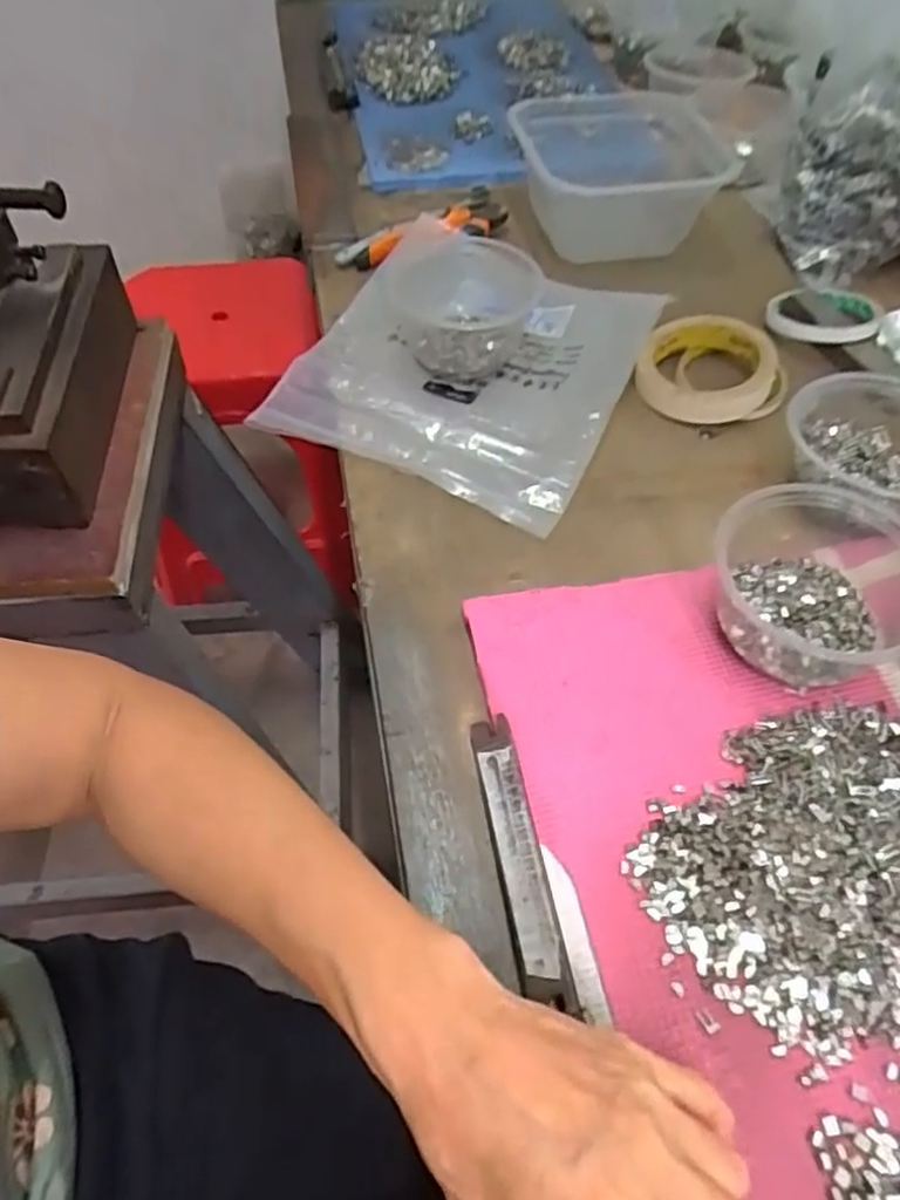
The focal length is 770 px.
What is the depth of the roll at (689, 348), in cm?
58.6
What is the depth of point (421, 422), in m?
0.558
